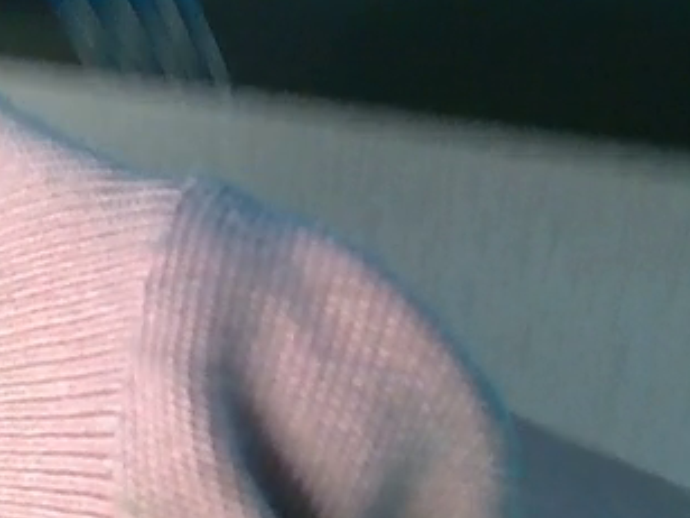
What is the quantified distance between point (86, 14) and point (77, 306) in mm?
527

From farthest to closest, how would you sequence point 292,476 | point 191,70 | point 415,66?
point 191,70, point 415,66, point 292,476

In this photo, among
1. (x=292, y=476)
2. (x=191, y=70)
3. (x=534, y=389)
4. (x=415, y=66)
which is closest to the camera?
(x=292, y=476)

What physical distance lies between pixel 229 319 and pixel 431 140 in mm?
429

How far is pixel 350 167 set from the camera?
487 mm

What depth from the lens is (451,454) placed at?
0.064 metres

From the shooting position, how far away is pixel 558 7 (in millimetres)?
391

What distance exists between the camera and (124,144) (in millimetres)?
555

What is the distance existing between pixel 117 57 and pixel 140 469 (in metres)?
0.545

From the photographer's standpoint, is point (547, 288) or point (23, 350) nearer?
point (23, 350)

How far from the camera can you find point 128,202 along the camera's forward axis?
0.222ft

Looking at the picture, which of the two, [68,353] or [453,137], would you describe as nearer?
[68,353]

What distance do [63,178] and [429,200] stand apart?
1.287 ft

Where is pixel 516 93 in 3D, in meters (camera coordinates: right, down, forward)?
(0.080, -0.077, 0.438)

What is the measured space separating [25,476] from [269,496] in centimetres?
1.9

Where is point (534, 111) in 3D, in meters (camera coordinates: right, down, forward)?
(0.089, -0.069, 0.442)

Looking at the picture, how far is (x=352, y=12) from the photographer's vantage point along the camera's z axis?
0.447 metres

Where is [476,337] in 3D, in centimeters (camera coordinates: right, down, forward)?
(5.8, 3.6, 40.0)

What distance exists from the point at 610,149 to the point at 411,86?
103 millimetres

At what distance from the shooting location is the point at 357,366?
0.208 feet

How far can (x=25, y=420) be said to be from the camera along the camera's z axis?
2.58 inches

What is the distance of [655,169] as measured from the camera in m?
0.433
